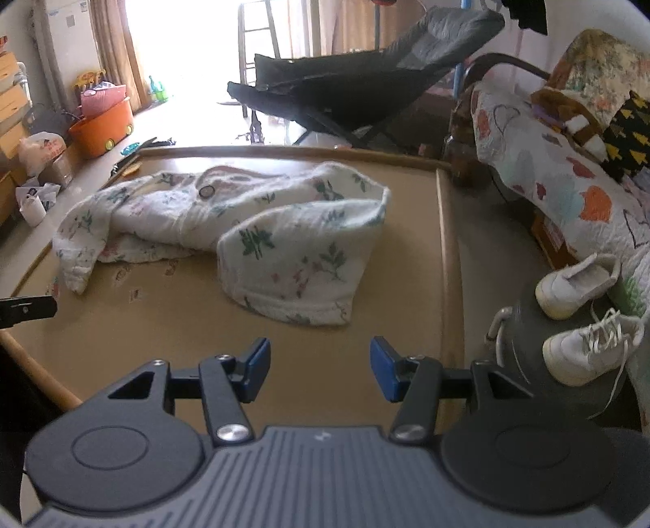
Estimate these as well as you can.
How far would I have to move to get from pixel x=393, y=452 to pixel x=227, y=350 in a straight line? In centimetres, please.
16.4 centimetres
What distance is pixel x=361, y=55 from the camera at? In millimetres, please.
936 millimetres
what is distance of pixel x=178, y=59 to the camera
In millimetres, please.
2243 millimetres
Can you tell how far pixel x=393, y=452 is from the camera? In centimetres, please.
4.9 centimetres
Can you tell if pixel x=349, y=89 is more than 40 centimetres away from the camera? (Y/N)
Y
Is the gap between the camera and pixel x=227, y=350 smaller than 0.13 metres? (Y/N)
N
